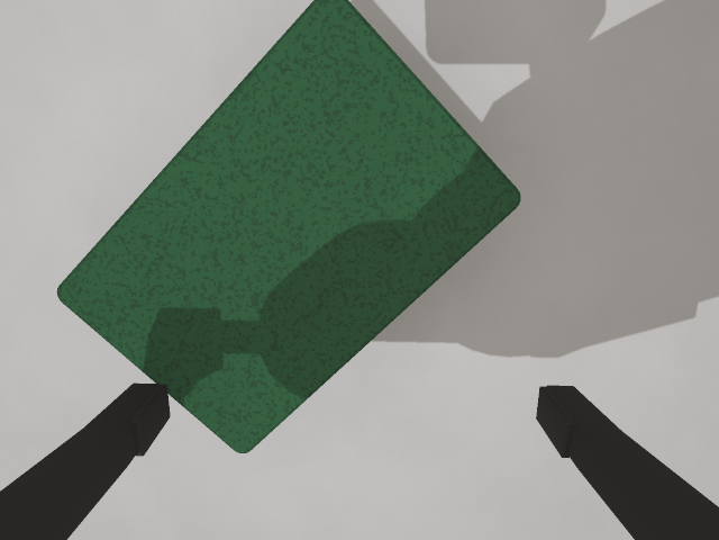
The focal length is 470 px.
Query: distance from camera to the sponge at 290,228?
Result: 12.6cm
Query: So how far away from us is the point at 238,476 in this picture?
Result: 18.2cm
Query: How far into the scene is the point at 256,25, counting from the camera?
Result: 14.5cm
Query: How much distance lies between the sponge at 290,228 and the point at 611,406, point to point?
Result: 13.4cm
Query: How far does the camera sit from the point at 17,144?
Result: 15.4cm
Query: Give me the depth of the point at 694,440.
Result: 17.5cm
